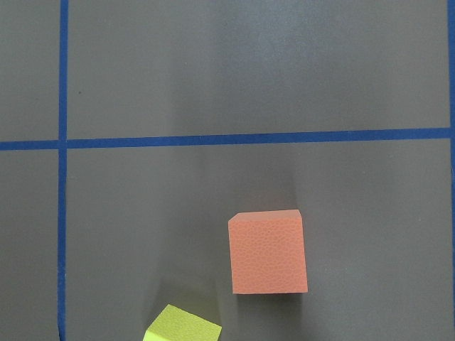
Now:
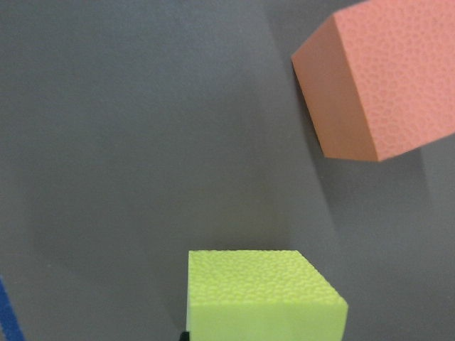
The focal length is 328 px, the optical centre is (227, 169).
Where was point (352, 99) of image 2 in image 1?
[231, 259]
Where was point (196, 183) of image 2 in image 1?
[170, 262]
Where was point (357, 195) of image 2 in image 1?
[256, 300]
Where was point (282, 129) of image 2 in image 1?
[223, 249]
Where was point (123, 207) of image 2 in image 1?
[131, 261]
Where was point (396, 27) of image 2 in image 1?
[255, 235]
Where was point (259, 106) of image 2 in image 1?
[214, 233]
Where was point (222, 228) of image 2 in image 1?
[176, 291]
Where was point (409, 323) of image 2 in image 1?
out of view
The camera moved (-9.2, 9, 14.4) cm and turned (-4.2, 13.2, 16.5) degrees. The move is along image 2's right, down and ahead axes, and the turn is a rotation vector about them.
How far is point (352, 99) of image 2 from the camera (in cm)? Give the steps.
Match in image 1: (231, 259)
Lens distortion: small
With the camera's turn undone = (231, 259) rotated by (4.2, -13.2, -16.5) degrees = (178, 241)
Parallax in x = 178 − 352 = -174 px
Pixels from centre = 178 − 227 = -49 px
Depth = (focal length × move right − pixels from centre × move ahead) / parallax = (328 × (-9.2) − (-49) × 14.4) / (-174) = (-3017.6 − (-705.6)) / (-174) = -2312 / (-174) = 13.3 cm
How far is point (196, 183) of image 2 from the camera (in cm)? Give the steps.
Match in image 1: (170, 262)
Lens distortion: small
With the camera's turn undone = (170, 262) rotated by (4.2, -13.2, -16.5) degrees = (118, 265)
Parallax in y = 265 − 183 = 82 px
Pixels from centre = 265 − 169 = 96 px
Depth = (focal length × move down − pixels from centre × move ahead) / parallax = (328 × 9 − 96 × 14.4) / 82 = (2952 − 1382.4) / 82 = 1569.6 / 82 = 19.1 cm
